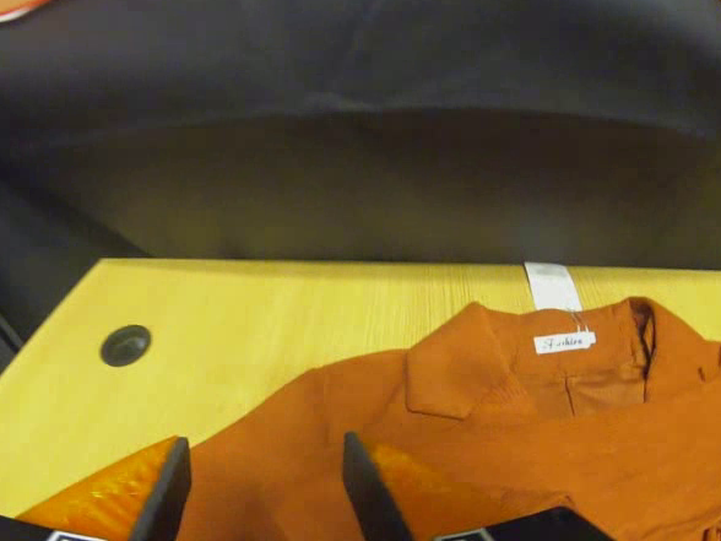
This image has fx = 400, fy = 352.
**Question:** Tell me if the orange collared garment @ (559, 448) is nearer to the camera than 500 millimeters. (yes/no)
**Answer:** yes

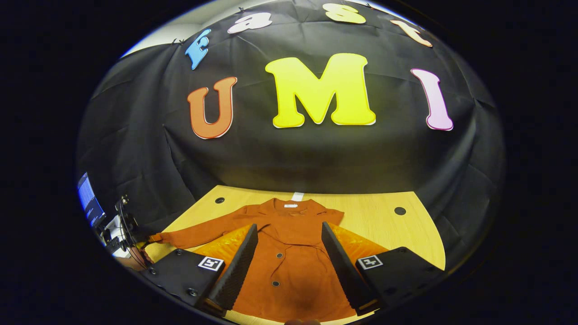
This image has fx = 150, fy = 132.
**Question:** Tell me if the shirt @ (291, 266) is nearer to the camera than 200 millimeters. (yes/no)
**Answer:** no

